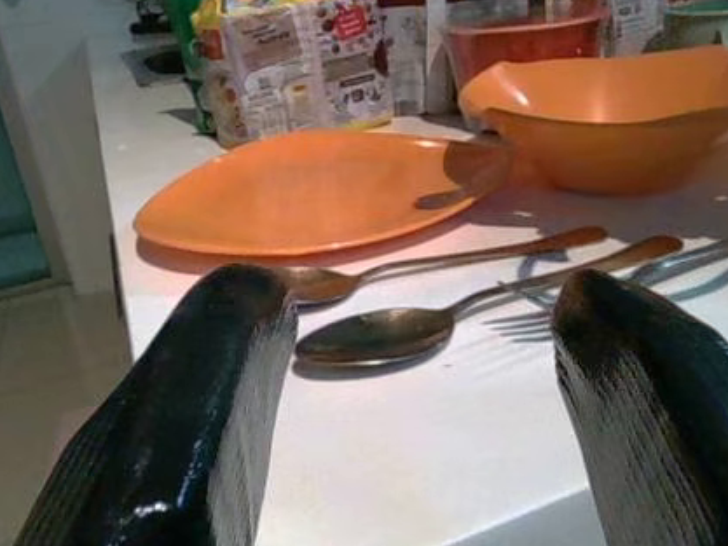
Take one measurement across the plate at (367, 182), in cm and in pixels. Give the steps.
True size ≈ 23.2 cm
Endpoints: (135, 218), (510, 161)
Size in the image = √((510 − 135)² + (218 − 161)²) = 379 px
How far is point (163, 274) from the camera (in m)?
0.386
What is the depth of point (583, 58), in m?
0.536
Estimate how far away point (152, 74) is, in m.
1.026
